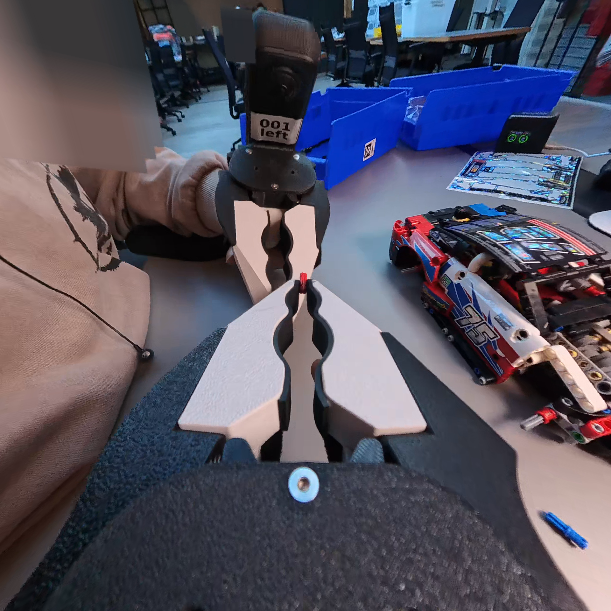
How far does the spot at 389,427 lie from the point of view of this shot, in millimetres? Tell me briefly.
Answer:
Somewhere near 64 millimetres.
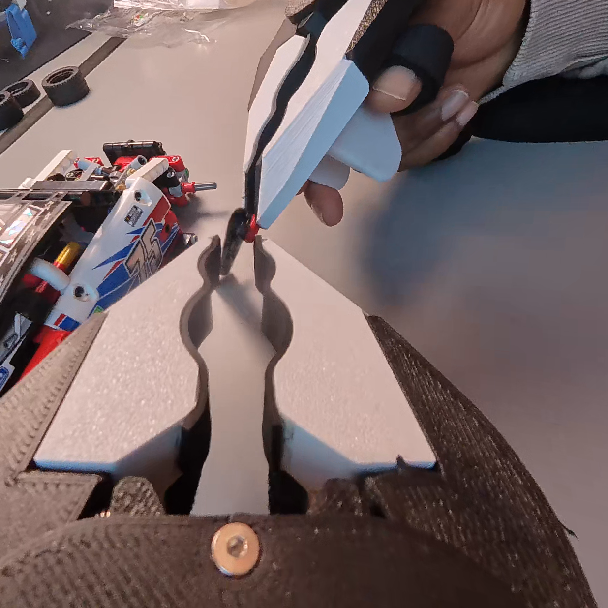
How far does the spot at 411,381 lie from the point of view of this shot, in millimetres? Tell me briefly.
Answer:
Somewhere near 84 millimetres.
